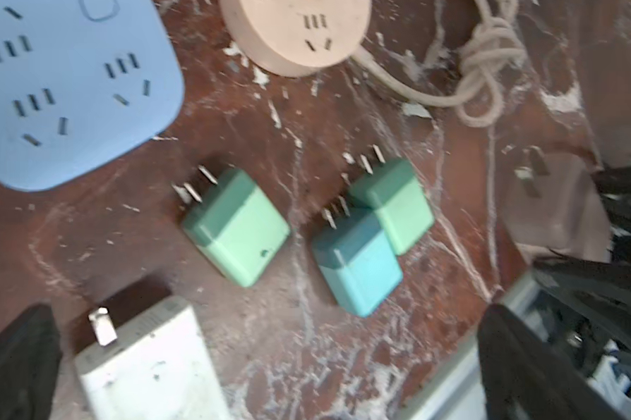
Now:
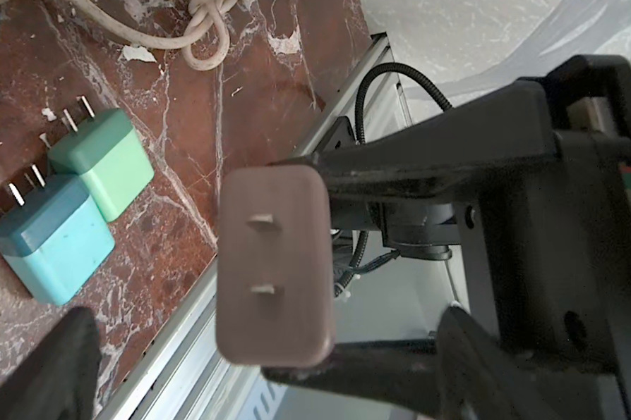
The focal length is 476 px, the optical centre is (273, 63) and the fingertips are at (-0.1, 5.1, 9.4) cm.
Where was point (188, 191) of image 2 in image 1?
[461, 241]
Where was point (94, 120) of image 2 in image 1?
[384, 165]
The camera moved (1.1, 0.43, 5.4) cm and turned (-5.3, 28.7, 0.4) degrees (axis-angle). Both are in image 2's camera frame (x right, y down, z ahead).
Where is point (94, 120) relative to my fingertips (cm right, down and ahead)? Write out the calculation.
Match in image 1: (384, 165)
Lens distortion: small
Without the rotation = (384, 165) rotated by (5.3, -28.7, -0.4) degrees = (141, 120)
Parallax in x = 141 - 94 = 47 px
Pixels from centre = 141 - 273 = -132 px
Depth = (focal length * move right - pixels from centre * move ahead) / parallax = (476 * 1.1 - (-132) * 5.4) / 47 = (523.6 - (-712.8)) / 47 = 1236.4 / 47 = 26.3 cm
Right of the camera ≈ -9.9 cm
Down from the camera ≈ 2.9 cm
From the fingertips = (right, down, depth) - fingertips = (-9.9, 2.9, 26.3) - (-0.1, 5.1, 9.4) = (-9.8, -2.2, 16.9) cm
Between the fingers? no
